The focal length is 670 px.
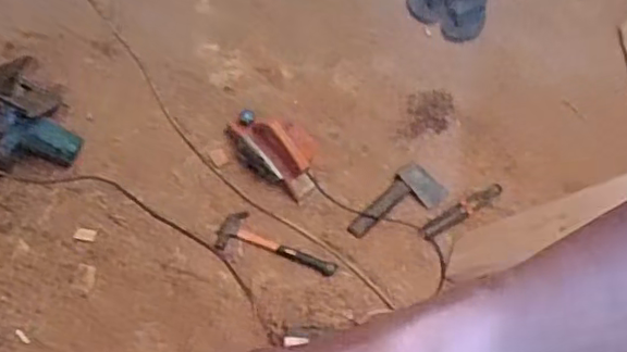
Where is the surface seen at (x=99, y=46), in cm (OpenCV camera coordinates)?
(-57.3, -34.9, 178.6)

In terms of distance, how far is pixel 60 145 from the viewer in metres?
1.573

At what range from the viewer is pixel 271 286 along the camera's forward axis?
57.21 inches

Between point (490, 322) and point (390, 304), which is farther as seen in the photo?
point (390, 304)

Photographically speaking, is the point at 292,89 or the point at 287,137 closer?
the point at 287,137

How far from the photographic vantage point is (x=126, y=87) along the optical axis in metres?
1.726

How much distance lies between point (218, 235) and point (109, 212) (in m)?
0.255

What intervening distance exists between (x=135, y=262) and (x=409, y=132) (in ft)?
2.455

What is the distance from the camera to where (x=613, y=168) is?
171.6 cm

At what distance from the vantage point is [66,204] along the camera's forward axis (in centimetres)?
152.7

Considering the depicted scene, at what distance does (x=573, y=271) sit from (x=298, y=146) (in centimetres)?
123.2

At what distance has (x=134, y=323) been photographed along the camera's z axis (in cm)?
141.5

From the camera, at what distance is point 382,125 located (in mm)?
1708

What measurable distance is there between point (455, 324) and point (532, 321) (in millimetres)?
48

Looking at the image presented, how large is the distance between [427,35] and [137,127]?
0.822m

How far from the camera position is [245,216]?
1540 mm

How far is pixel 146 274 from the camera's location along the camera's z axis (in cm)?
146.4

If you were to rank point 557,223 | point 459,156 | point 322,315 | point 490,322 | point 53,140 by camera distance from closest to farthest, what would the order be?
point 490,322 < point 557,223 < point 322,315 < point 53,140 < point 459,156

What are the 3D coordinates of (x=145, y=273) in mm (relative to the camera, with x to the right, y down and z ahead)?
(-370, 215, 1467)

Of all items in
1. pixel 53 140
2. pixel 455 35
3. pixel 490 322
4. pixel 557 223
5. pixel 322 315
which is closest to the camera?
pixel 490 322

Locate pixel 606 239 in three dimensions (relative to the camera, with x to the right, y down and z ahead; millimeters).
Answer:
(169, 37, 384)

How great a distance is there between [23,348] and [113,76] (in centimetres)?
72.1

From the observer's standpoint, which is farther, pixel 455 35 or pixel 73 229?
pixel 455 35
